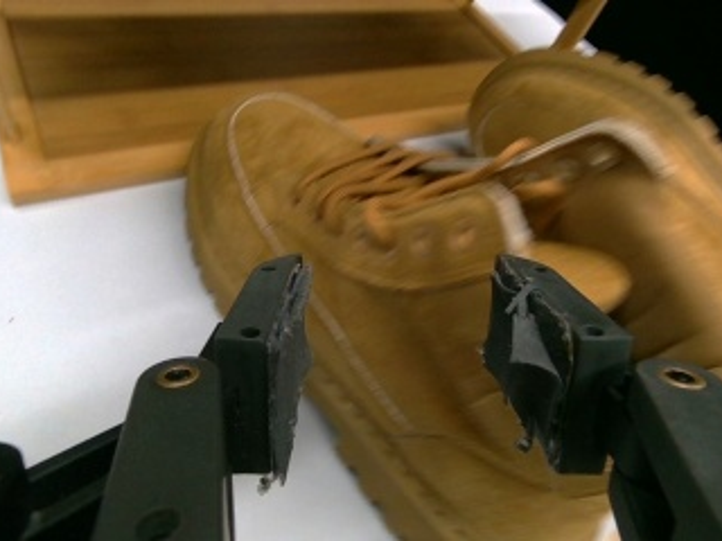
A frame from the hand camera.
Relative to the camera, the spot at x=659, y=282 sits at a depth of 0.159 meters.
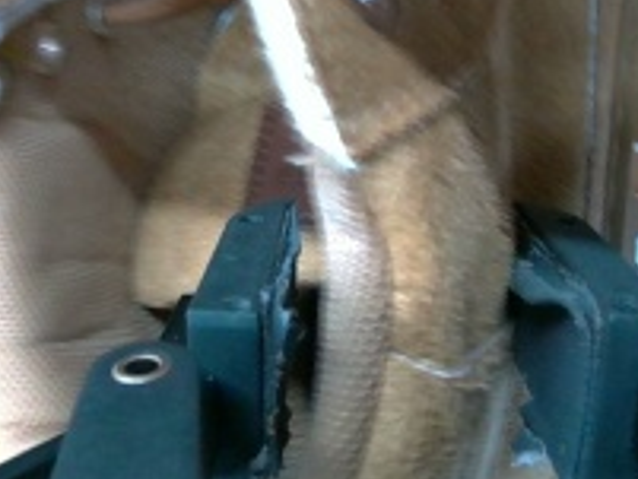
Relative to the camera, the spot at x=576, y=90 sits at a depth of 0.137 meters.
